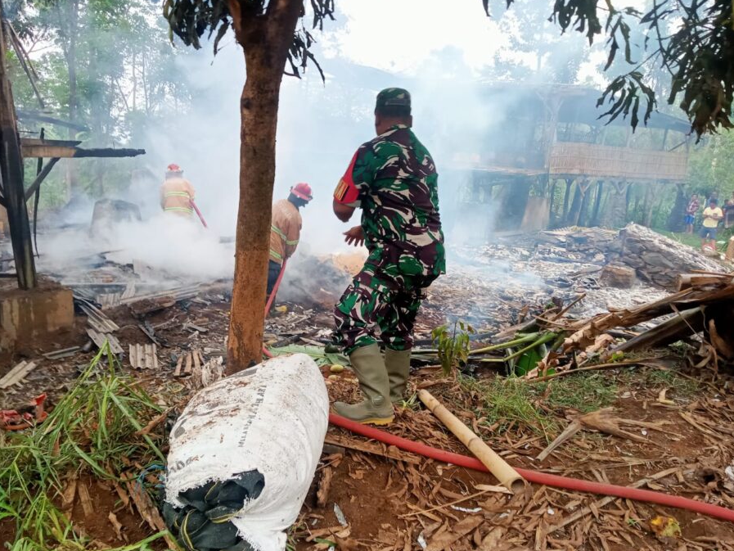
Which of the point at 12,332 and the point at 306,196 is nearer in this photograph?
the point at 12,332

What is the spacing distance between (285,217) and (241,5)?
16.0 feet

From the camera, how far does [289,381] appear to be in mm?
2205

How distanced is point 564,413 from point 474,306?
7.06m

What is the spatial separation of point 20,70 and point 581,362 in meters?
20.6

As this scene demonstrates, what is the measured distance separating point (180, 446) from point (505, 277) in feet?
41.8

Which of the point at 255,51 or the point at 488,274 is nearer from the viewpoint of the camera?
the point at 255,51

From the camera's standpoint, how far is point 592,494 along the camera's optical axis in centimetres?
244

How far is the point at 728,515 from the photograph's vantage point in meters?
2.30

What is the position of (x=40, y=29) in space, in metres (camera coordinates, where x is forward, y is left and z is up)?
(15.17, 10.24, 7.68)

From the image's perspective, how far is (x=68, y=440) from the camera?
85.6 inches

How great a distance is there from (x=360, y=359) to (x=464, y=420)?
2.77ft

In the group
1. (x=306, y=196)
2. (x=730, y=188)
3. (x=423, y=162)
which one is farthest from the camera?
(x=730, y=188)

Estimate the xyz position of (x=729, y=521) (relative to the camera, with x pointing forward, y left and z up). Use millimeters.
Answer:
(2327, -1715, -1164)

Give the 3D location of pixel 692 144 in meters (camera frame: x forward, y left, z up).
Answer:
(26.46, -17.13, 6.87)

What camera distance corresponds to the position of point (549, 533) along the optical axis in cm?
216

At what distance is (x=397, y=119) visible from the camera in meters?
3.09

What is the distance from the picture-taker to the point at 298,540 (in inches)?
77.8

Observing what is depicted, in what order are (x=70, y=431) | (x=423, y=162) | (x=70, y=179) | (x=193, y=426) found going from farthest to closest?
(x=70, y=179) → (x=423, y=162) → (x=70, y=431) → (x=193, y=426)

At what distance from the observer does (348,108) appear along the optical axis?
2279 centimetres

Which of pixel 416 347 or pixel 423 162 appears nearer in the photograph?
pixel 423 162

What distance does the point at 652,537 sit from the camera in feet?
7.25

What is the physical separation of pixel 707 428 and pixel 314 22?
387cm
